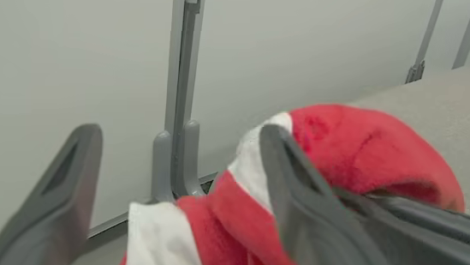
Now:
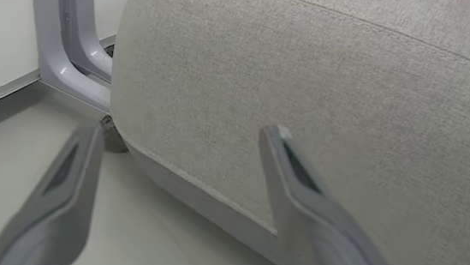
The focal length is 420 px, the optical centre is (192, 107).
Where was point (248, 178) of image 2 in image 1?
out of view
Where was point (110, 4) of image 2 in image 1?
[211, 151]
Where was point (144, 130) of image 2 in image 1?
out of view
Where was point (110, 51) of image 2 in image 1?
[207, 187]
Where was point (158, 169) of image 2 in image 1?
out of view
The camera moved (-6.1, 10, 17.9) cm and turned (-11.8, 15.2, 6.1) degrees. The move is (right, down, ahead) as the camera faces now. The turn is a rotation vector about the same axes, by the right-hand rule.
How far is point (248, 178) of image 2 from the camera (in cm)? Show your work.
Same point in image 1: out of view, so can't triangulate
Depth ≈ 40.0 cm
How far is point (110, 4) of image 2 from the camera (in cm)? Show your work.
Same point in image 1: (211, 151)
Lens distortion: small
Without the rotation = (211, 151) rotated by (11.8, -15.2, -6.1) degrees = (98, 68)
Disparity in y = 68 − 4 = 64 px
Pixels from centre = 68 − 107 = -39 px
Depth = (focal length × move down − pixels from centre × move ahead) ÷ disparity = (420 × 10 − (-39) × 17.9) ÷ 64 = (4200 − (-698.1)) ÷ 64 = 4898.1 ÷ 64 = 76.5 cm
